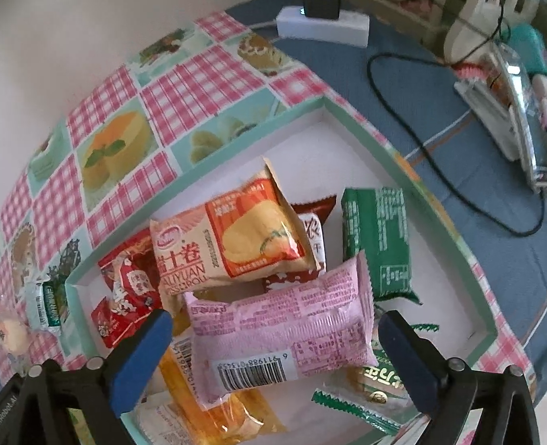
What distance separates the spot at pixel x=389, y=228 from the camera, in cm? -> 14.5 centimetres.
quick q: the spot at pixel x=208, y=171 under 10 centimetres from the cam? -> No.
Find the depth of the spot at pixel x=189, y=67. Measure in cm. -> 25.8 centimetres.
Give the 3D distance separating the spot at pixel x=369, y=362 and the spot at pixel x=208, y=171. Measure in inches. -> 6.8 inches.
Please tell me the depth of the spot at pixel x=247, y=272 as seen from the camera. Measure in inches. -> 5.0 inches.
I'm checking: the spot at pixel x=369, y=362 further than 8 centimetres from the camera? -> Yes.
